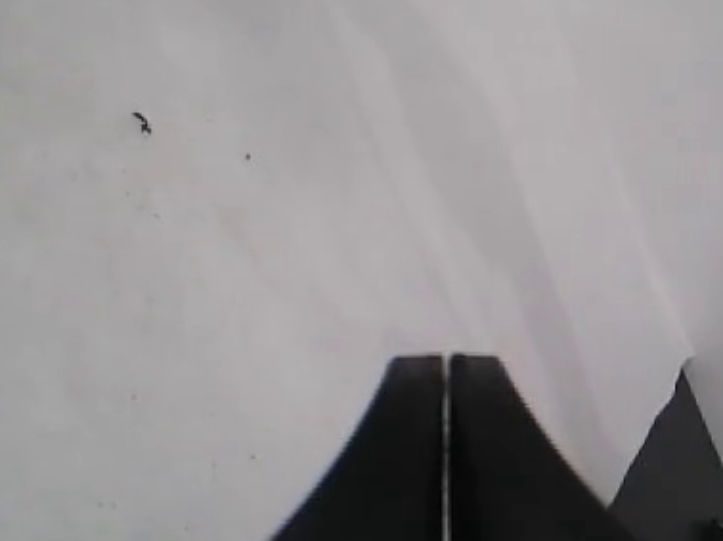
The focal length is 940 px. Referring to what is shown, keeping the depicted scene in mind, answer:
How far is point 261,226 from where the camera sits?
1.309 feet

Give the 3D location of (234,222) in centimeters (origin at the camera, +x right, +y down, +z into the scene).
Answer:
(-5.1, -2.0, 38.5)

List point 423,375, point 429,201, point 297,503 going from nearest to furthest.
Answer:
1. point 423,375
2. point 297,503
3. point 429,201

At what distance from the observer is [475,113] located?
24.41 inches

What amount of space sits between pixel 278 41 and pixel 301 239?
0.343ft

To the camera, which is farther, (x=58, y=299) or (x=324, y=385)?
(x=324, y=385)

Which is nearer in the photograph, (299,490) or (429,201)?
(299,490)

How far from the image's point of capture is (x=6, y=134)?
30.9cm

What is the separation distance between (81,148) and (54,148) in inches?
0.46

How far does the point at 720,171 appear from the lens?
784mm

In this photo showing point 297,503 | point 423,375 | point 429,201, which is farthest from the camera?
point 429,201

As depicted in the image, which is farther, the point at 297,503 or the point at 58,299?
the point at 297,503

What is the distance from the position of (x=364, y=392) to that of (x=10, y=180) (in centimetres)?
18.2

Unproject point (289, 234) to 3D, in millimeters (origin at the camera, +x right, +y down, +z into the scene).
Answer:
(-31, -16, 413)

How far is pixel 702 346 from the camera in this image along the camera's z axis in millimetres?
831

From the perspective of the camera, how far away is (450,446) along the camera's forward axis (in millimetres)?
100

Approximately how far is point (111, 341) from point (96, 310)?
0.011 meters

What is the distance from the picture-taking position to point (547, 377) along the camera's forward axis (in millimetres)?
580

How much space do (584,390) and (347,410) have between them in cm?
26.0

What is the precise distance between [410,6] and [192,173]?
271 millimetres

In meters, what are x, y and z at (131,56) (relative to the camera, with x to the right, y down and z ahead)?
(-0.088, -0.083, 0.365)

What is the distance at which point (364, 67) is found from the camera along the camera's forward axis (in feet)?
1.684

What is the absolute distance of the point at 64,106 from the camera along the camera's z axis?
331 mm
